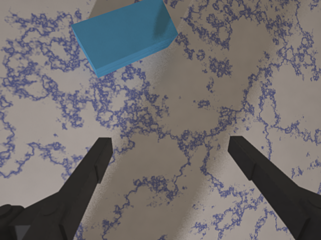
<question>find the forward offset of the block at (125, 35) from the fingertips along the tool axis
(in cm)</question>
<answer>approx. 9.1 cm</answer>
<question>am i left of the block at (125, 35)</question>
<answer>no</answer>
